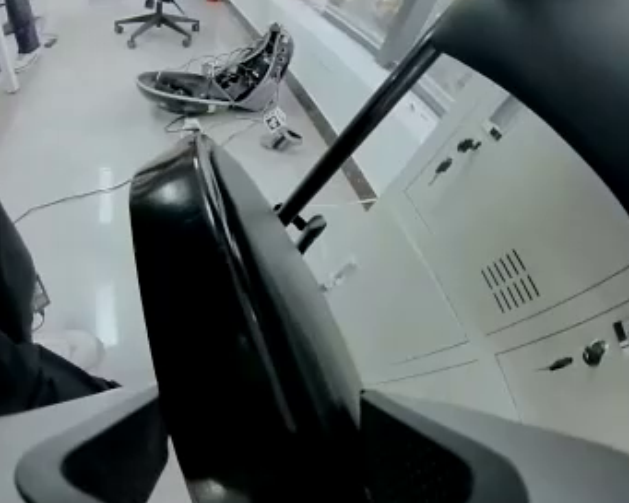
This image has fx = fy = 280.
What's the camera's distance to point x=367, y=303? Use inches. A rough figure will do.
22 inches.
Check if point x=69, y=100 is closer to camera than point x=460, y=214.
No.
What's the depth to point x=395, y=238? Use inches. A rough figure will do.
19 inches.
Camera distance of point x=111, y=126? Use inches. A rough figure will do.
33 inches.
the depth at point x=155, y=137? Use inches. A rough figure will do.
35 inches.
